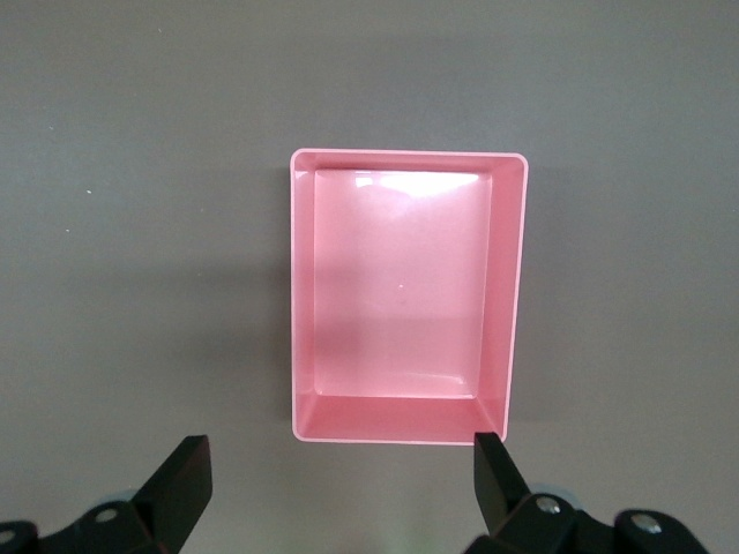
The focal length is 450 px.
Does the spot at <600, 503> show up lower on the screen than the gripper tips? Yes.
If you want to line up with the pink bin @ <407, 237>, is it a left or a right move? Right.
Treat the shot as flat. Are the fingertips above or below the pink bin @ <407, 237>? Below.
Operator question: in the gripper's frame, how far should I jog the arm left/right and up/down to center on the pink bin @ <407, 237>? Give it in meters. 0.058 meters to the right, 0.065 meters up.
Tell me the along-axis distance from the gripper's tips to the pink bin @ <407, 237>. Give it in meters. 0.406 meters.
